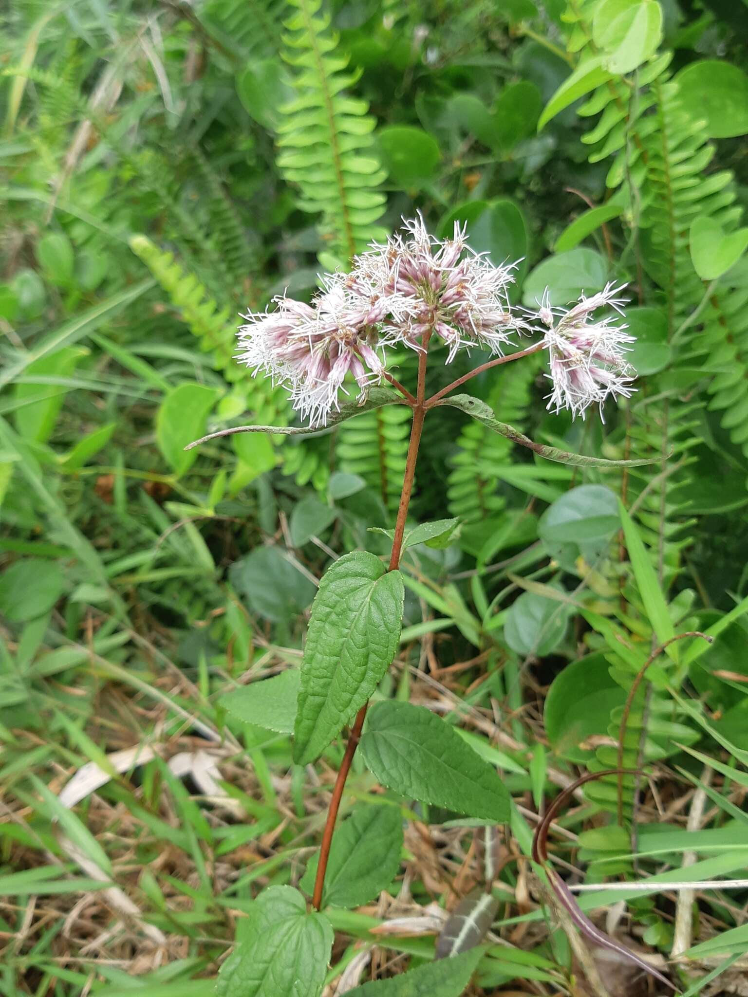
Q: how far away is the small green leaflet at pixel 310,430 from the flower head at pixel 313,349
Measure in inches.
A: 1.0 in
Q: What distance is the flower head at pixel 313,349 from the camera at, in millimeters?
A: 186 mm
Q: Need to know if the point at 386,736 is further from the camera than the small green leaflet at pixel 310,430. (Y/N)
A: Y
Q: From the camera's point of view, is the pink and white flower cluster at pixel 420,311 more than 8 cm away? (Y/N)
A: Y
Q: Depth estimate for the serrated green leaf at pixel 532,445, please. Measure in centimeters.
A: 17.0 cm
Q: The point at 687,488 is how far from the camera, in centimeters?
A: 26.9 cm
